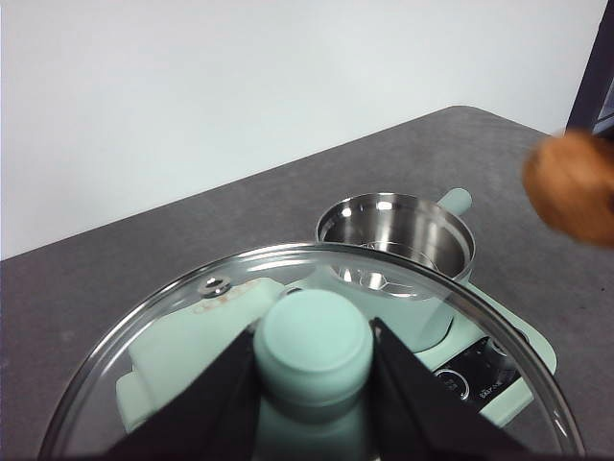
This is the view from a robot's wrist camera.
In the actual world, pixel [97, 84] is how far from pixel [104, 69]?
22 millimeters.
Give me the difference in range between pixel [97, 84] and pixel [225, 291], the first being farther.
423 millimeters.
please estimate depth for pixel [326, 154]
879 millimeters.
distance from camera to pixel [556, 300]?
559 millimeters.
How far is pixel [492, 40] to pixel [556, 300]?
741 millimeters.
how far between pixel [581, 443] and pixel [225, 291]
126 millimeters.
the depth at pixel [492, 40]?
1049 millimeters.
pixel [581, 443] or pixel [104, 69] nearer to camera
Pixel [581, 443].
